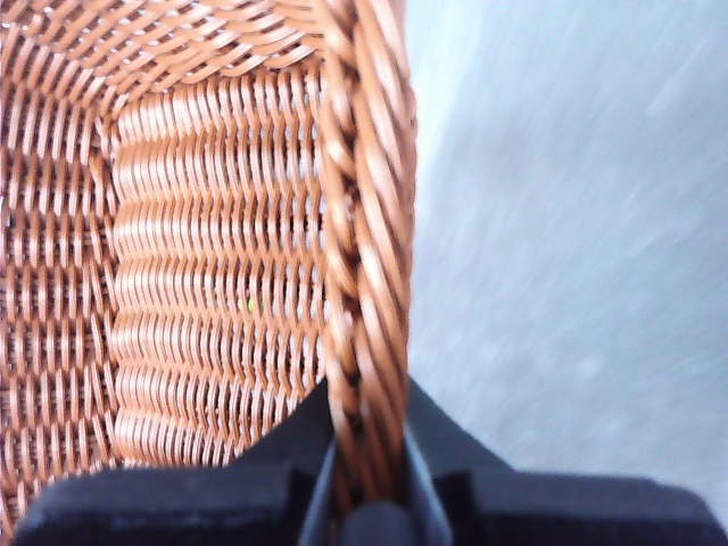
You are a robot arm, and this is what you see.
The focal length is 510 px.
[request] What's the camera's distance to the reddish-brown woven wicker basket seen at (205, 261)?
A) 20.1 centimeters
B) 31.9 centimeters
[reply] A
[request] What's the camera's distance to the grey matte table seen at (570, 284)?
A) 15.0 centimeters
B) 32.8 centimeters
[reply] B
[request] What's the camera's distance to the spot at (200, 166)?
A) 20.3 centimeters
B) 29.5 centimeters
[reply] A
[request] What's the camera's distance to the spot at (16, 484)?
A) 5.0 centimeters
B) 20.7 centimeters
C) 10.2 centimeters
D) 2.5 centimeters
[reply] B
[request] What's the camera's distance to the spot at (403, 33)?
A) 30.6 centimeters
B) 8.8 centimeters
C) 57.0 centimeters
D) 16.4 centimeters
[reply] B
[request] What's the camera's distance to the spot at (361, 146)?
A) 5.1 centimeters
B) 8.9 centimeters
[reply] B
